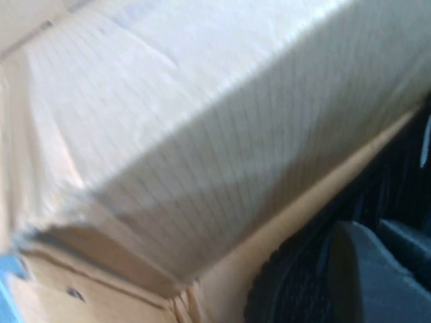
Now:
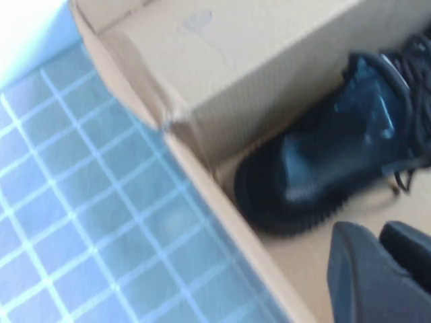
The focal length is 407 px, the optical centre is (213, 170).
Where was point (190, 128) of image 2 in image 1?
[102, 233]
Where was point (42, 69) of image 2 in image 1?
out of view
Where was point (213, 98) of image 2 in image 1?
[149, 160]
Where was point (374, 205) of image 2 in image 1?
out of view
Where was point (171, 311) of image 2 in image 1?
out of view
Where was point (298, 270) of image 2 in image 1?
out of view
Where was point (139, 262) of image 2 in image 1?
out of view
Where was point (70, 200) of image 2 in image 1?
out of view
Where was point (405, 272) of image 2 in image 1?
on the gripper
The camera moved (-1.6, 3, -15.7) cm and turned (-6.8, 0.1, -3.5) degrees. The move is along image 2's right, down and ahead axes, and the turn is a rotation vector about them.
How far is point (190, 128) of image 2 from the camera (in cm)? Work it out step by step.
Same point in image 1: (102, 233)
Lens distortion: small
With the camera's turn undone = (102, 233) rotated by (6.8, -0.1, 3.5) degrees = (100, 177)
Parallax in x = 100 - 190 = -90 px
Pixels from centre = 100 - 213 = -113 px
Depth = (focal length * move right - pixels from centre * move ahead) / parallax = (407 * (-1.6) - (-113) * (-15.7)) / (-90) = (-651.2 - 1774.1) / (-90) = -2425.3 / (-90) = 26.9 cm
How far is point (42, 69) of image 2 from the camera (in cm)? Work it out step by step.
Same point in image 1: out of view, so can't triangulate
Depth by eye ≈ 43.6 cm
